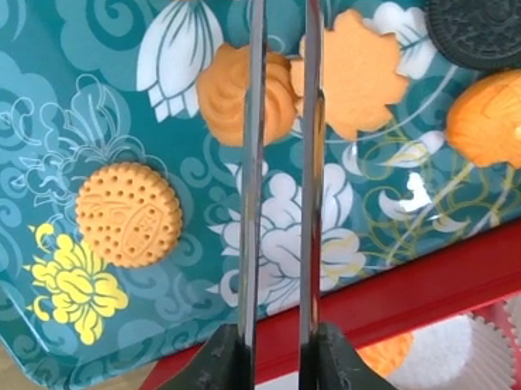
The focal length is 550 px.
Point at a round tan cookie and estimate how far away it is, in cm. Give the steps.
Pixel: (127, 206)
Endpoints: (128, 164), (128, 266)
Size in the image = 266 − 164 = 102 px
Real size ≈ 4.7 cm
Depth = focal length × real size ÷ size in the image = 550 × 4.7 ÷ 102 = 25.3 cm
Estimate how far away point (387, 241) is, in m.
0.236
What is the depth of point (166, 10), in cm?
21.8
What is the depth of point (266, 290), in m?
0.256
